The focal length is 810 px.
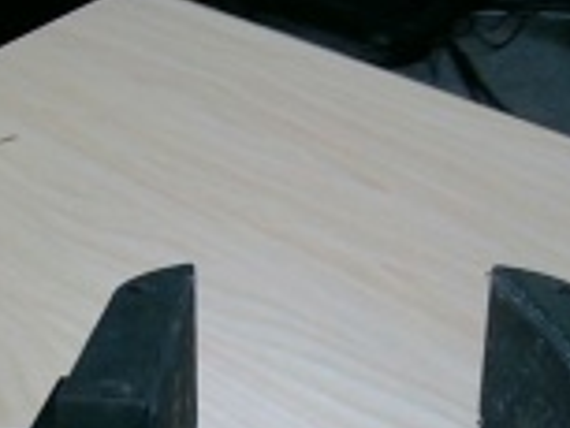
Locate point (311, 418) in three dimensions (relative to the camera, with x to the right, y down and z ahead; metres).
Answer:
(0.012, 0.094, 0.365)

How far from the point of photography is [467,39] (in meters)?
1.838

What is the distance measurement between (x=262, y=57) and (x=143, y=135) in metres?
0.122

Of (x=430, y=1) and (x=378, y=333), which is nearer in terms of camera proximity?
(x=378, y=333)

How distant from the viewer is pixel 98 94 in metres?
0.581

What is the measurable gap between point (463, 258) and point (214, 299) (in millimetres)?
137

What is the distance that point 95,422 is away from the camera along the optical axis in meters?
0.069

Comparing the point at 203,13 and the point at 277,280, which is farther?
the point at 203,13

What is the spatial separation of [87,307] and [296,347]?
0.114 meters

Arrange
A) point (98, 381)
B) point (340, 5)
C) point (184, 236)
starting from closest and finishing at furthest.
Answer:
point (98, 381) → point (184, 236) → point (340, 5)

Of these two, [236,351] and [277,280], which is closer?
[236,351]

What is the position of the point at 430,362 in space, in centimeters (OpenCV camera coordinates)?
(7.0, 7.2, 38.7)

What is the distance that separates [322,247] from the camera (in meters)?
0.452

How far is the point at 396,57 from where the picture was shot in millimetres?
1735

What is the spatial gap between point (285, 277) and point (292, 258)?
0.047 feet

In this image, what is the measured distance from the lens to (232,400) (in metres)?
0.374

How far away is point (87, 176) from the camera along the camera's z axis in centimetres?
50.9

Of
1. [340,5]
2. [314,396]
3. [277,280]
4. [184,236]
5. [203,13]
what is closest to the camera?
[314,396]

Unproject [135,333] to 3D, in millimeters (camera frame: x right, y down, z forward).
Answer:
(-15, 12, 83)

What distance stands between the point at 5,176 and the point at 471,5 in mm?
1526

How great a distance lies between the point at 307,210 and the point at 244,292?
73mm

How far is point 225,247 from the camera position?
0.455 meters

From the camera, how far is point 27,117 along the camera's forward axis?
56.3 centimetres
